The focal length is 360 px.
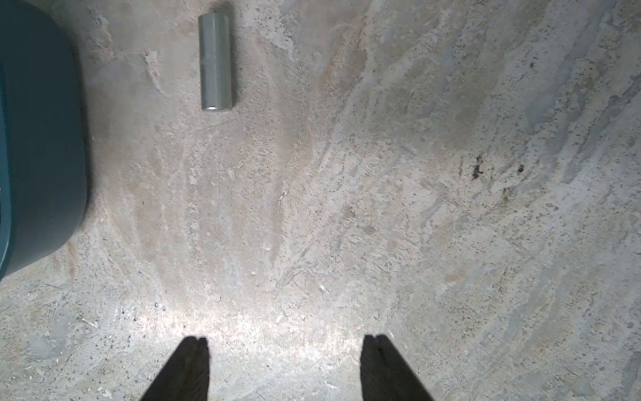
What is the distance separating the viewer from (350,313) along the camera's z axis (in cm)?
20.4

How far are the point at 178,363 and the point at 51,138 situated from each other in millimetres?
141

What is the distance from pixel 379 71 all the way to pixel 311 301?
4.68 inches

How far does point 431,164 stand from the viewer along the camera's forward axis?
18.8cm

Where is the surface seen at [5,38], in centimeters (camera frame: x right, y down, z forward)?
(-13.6, -6.4, 13.3)

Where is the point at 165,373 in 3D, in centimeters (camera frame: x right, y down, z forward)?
(-3.4, 3.5, 8.0)

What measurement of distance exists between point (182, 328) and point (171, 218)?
60 mm

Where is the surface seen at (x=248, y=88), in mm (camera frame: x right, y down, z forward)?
(-39, -57, 188)

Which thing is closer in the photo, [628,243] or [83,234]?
[628,243]

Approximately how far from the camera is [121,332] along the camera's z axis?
21.8cm

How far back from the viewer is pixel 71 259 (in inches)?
8.39

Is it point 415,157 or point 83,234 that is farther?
point 83,234

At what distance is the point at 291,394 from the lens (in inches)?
8.44

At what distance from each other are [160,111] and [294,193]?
89 millimetres

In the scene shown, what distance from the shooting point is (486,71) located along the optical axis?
17.9cm

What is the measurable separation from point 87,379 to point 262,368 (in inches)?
4.55

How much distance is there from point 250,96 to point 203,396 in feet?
0.454

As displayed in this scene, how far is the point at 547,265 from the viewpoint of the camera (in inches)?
7.58

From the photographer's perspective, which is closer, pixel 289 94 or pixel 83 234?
pixel 289 94

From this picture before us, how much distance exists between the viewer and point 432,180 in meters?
0.189

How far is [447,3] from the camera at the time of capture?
175 mm
